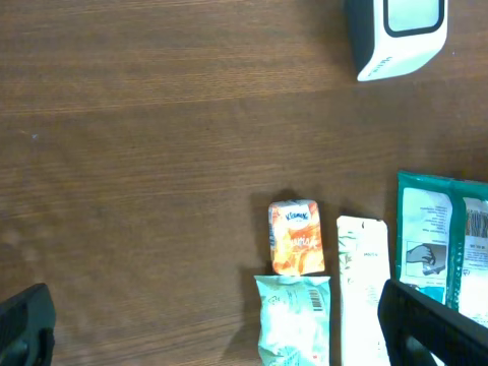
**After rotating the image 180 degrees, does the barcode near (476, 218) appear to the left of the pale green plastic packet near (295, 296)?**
yes

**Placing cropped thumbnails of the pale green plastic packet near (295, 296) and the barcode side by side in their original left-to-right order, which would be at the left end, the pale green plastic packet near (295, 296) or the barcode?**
the pale green plastic packet

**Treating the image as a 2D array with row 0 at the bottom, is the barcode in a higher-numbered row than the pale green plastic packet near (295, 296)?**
yes

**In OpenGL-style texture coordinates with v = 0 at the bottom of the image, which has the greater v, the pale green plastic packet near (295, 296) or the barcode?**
the barcode

